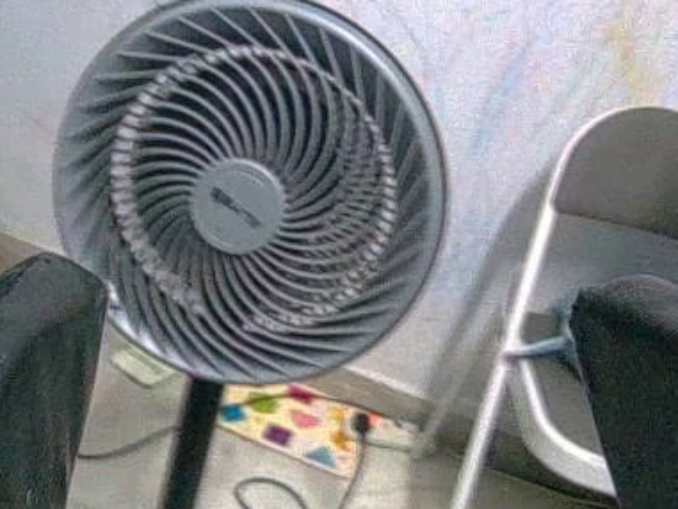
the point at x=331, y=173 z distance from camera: 18.6 in
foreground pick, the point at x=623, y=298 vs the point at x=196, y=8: the point at x=623, y=298
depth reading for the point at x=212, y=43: 17.9 in
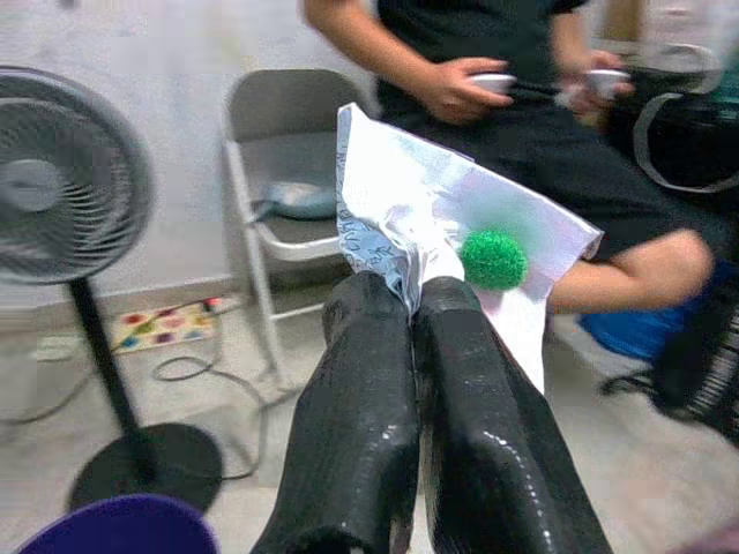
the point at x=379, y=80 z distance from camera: 35.7 in
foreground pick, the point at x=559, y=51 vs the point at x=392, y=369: the point at x=392, y=369
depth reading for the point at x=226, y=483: 37.4 in
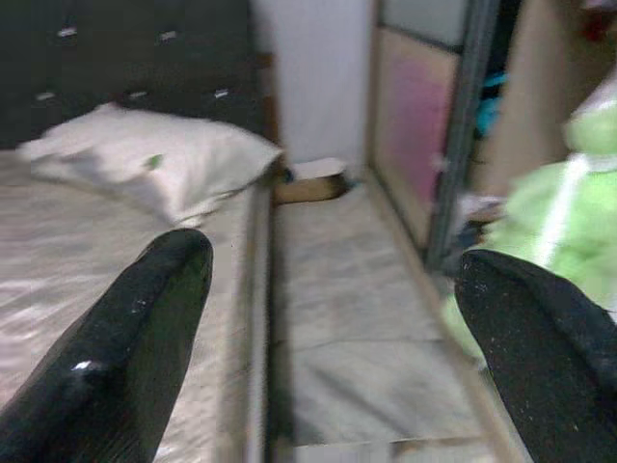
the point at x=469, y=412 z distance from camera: 35.3 in
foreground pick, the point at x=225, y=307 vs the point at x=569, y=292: the point at x=569, y=292
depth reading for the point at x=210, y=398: 20.2 in
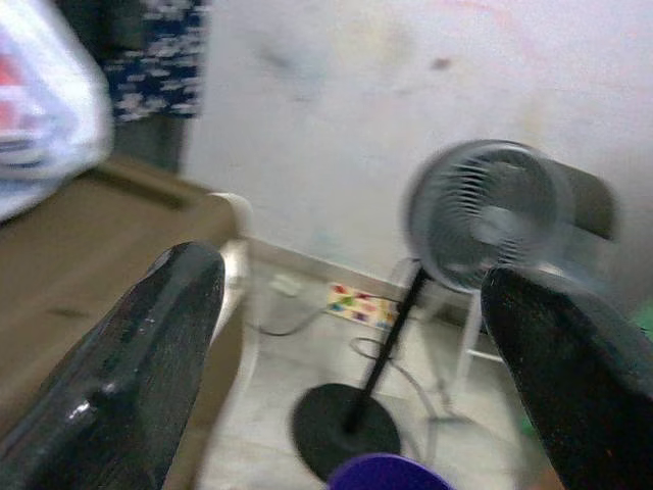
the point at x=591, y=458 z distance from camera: 2.6 in
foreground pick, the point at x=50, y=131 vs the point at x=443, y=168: the point at x=50, y=131
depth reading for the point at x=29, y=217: 12.1 in
